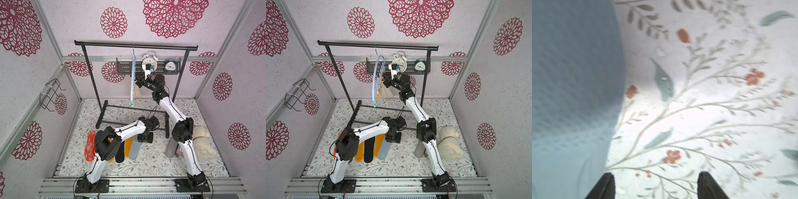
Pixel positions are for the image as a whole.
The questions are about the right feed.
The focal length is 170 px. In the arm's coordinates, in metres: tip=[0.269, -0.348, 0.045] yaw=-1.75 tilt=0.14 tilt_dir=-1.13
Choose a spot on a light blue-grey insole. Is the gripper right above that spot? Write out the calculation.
Light blue-grey insole: at (547, 53)
Spot straight below the gripper: (655, 133)
Gap right in the picture: about -0.063 m
Gap up in the picture: about 0.062 m
Picture right, in the arm's axes = (cos(yaw), sin(yaw)) = (cos(-1.75), sin(-1.75)) = (-0.178, -0.984)
Picture up, in the arm's axes = (-sin(yaw), cos(yaw)) = (0.984, -0.178)
Move = gap right * picture right + gap up * picture up = -0.063 * (-0.178, -0.984) + 0.062 * (0.984, -0.178) = (0.072, 0.051) m
Target = tip + move = (0.269, -0.348) + (0.072, 0.051) = (0.341, -0.297) m
Distance to move = sqrt(0.072^2 + 0.051^2) = 0.088 m
Lined up (within 0.02 m)? 0.088 >= 0.02, so no
